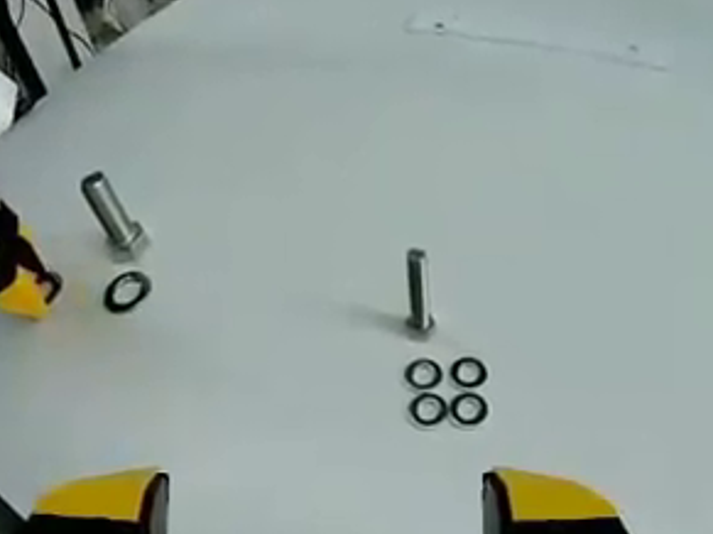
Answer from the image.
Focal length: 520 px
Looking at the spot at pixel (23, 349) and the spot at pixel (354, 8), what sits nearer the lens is the spot at pixel (23, 349).
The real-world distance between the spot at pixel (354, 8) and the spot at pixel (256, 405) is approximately 0.536 metres.
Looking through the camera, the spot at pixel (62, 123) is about 0.524 metres away.
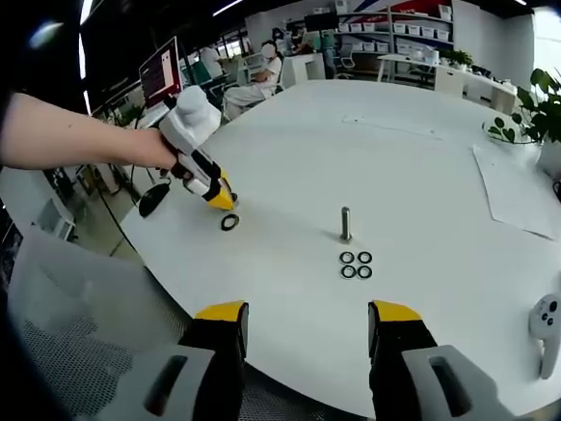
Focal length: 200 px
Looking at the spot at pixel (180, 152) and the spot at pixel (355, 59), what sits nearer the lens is the spot at pixel (180, 152).
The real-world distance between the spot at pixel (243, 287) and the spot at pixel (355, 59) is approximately 5.658 metres.
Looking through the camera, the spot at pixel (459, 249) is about 0.200 metres away.
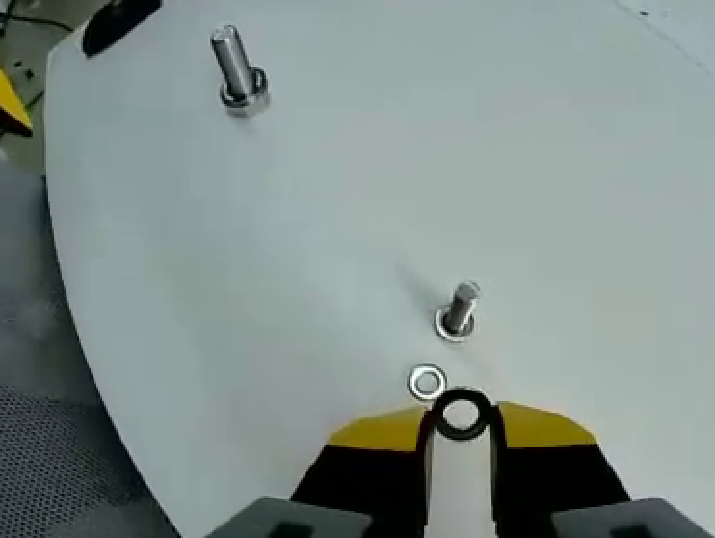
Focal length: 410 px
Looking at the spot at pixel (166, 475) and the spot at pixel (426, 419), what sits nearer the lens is the spot at pixel (426, 419).
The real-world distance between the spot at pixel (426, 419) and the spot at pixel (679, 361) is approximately 0.187 metres.
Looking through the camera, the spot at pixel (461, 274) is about 0.219 metres away.
